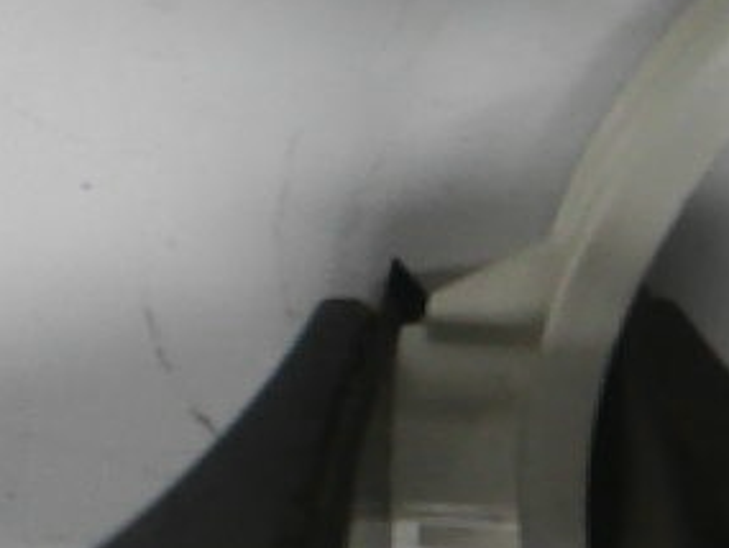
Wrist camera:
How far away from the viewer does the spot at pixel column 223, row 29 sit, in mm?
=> approximately 119 millimeters
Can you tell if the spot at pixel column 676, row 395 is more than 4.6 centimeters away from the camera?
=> yep
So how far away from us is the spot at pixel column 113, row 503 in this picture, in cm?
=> approximately 13.8 centimeters
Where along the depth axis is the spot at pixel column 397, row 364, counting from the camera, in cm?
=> approximately 11.8 centimeters
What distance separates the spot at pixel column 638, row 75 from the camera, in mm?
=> approximately 115 millimeters
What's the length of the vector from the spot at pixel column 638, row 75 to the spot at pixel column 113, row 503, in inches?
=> approximately 2.7 inches
